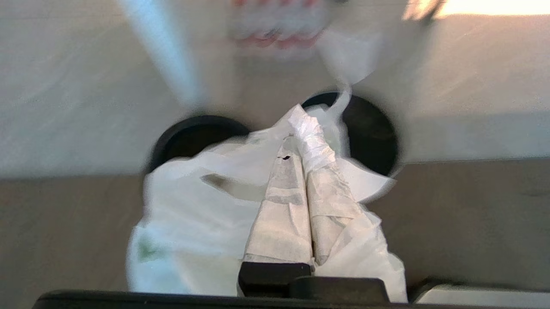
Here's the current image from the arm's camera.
Input: For this image, determine the depth of the surface at (289, 99). Use millimetres. Answer in a sentence.
Output: The depth of the surface at (289, 99) is 855 millimetres.
Input: Quick one: depth of the surface at (22, 62)? Use millimetres. Answer in a sentence.
Output: Along the camera's viewing axis, the surface at (22, 62) is 930 millimetres out.
Input: How much distance separates the camera from the surface at (436, 265)? Use millimetres. Answer in a sentence.
Output: The surface at (436, 265) sits 677 millimetres from the camera.
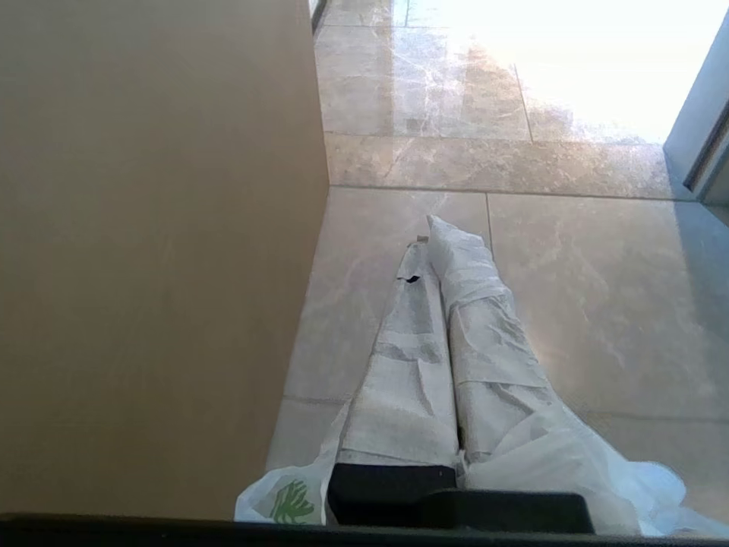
Input: For this image, determine the depth of the surface at (22, 50). Use millimetres. Answer in a sentence.
Output: The depth of the surface at (22, 50) is 285 millimetres.
Input: Quick one: depth of the surface at (504, 241)? Use millimetres. Answer in a sentence.
Output: Along the camera's viewing axis, the surface at (504, 241) is 1133 millimetres out.
Input: How much distance separates the camera from the surface at (495, 98)? Use millimetres. Answer in a sentence.
Output: The surface at (495, 98) sits 1594 millimetres from the camera.
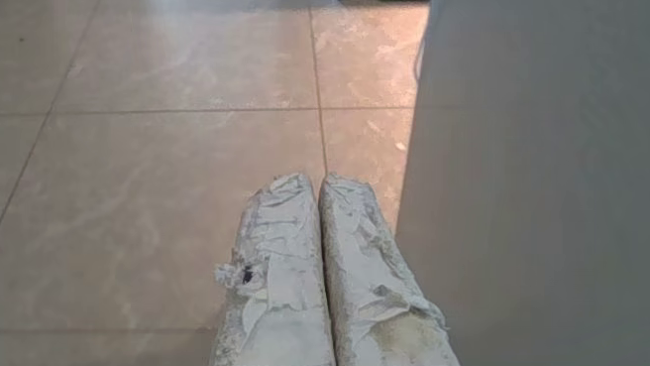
Input: For this image, determine the depth of the surface at (273, 3). Use millimetres. Answer in a sentence.
Output: The depth of the surface at (273, 3) is 1869 millimetres.
Input: Quick one: depth of the surface at (604, 29)? Use millimetres. Answer in a sentence.
Output: Along the camera's viewing axis, the surface at (604, 29) is 312 millimetres out.
Input: How much distance separates the camera from the surface at (627, 0)? Use millimetres. Answer in a sentence.
Output: The surface at (627, 0) sits 290 millimetres from the camera.
